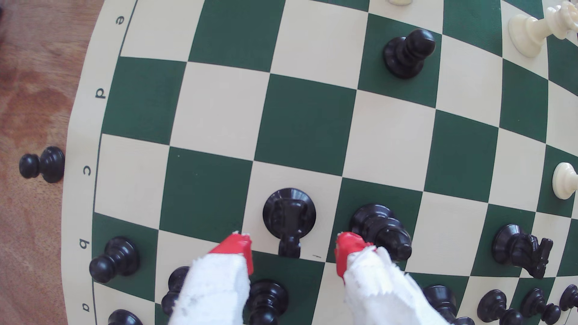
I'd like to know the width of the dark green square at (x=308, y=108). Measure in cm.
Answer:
In reality, the dark green square at (x=308, y=108) is 3.6 centimetres wide.
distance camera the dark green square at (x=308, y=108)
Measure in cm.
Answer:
The dark green square at (x=308, y=108) is at a depth of 15.1 centimetres.
